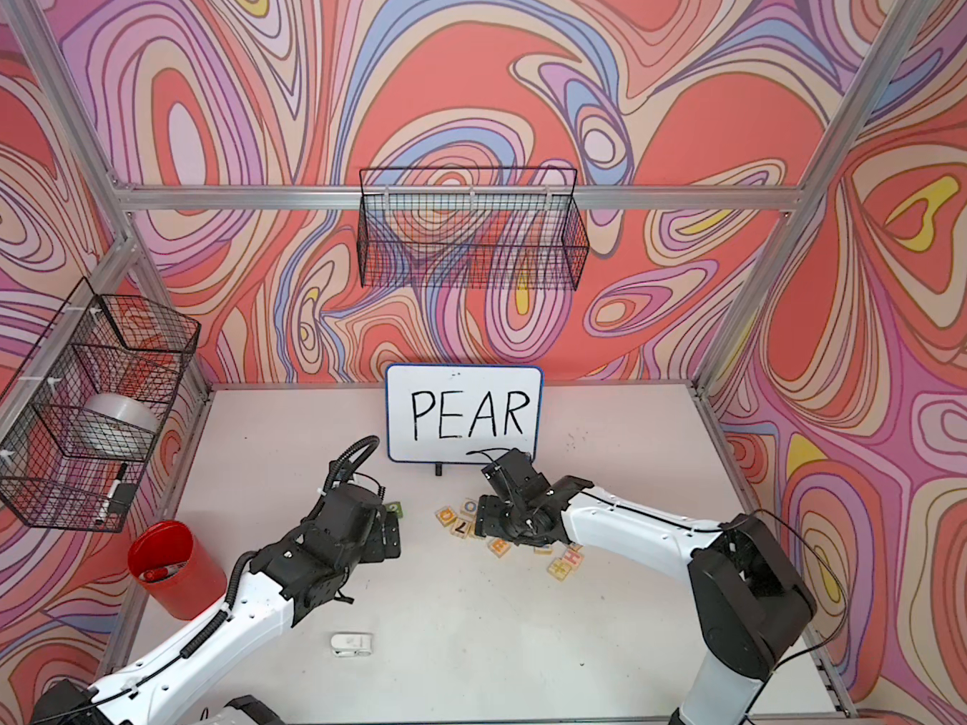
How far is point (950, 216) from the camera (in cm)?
66.7
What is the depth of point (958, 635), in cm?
66.3
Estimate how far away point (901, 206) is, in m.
0.741
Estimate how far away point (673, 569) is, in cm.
53.0
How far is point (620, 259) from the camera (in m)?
1.031
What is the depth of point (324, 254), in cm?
101.7
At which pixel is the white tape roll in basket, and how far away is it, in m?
(131, 425), 0.713 m
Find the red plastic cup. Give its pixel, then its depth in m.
(165, 557), 0.804 m
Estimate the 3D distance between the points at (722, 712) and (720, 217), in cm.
83.7
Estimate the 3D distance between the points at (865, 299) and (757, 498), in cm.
43.8
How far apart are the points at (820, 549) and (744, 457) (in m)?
0.266
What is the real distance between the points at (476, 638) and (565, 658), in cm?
14.6
